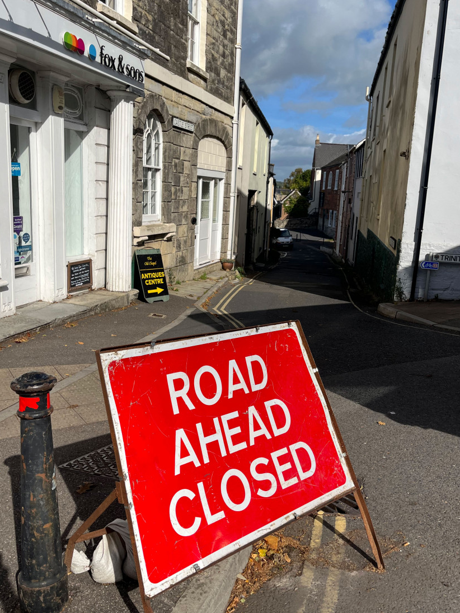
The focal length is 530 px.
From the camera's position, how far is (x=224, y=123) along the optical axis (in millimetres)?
15576

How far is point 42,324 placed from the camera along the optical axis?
756 cm

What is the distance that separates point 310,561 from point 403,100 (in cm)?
1269

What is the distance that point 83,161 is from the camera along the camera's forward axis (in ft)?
30.8

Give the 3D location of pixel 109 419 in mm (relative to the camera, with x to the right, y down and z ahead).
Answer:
(-570, 536, 2543)

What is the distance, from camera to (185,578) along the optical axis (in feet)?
8.39

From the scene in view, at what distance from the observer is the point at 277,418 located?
3215mm

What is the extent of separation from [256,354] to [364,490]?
1675 millimetres

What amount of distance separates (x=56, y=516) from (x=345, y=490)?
5.61ft

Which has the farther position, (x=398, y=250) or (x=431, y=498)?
(x=398, y=250)

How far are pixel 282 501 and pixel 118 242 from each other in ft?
25.4

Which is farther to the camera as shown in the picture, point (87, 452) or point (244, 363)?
point (87, 452)

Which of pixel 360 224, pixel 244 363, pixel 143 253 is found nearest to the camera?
pixel 244 363

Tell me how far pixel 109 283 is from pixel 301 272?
16.2m

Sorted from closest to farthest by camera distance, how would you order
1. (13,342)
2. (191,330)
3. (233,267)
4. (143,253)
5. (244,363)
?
(244,363) < (13,342) < (191,330) < (143,253) < (233,267)

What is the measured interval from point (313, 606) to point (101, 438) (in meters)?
2.36

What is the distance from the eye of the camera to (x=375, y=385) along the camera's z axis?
6.44 meters

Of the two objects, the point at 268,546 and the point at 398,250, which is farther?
the point at 398,250

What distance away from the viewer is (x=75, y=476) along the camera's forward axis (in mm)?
3983

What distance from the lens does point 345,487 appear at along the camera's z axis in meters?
3.32

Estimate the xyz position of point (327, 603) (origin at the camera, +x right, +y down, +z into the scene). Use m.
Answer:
(0.55, 1.67, 3.00)

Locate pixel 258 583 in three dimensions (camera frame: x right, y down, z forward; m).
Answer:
(0.17, 1.64, 3.17)

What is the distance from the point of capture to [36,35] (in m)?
6.77
